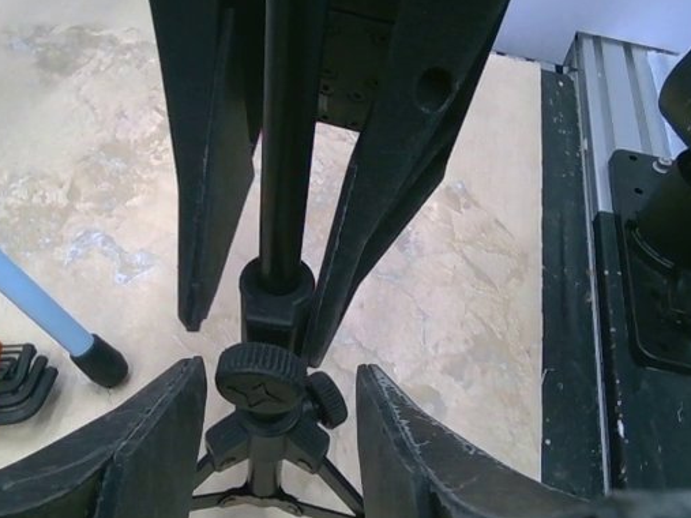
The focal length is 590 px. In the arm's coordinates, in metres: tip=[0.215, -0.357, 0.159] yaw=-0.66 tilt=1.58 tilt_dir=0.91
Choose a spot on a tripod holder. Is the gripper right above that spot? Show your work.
Tripod holder: at (267, 385)
Going straight down, the gripper lands at: (279, 375)
Gap right in the image ≈ -0.003 m
Gap up in the image ≈ -0.005 m
Image right, in the arm's axes = (cos(yaw), sin(yaw)) = (cos(-0.66), sin(-0.66)) = (0.790, -0.613)
Image up, in the arm's axes = (-sin(yaw), cos(yaw)) = (0.613, 0.790)
Move = gap right × image right + gap up × image up = -0.003 × (0.790, -0.613) + (-0.005) × (0.613, 0.790) = (-0.005, -0.002) m
New position = tip + move = (0.215, -0.357) + (-0.005, -0.002) = (0.210, -0.359) m
Distance to move = √((-0.005)² + (-0.002)²) = 0.005 m
Lined up (within 0.02 m)? 0.005 < 0.02, so yes
